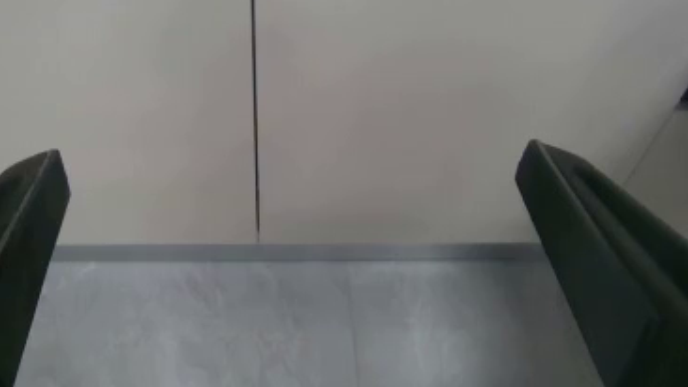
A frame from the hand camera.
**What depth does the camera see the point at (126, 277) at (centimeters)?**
88.2

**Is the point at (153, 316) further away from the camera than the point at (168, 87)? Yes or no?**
yes

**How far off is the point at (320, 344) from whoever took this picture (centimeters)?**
84.5

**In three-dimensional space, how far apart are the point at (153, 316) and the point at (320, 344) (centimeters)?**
24.0

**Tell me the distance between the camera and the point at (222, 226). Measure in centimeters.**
74.6

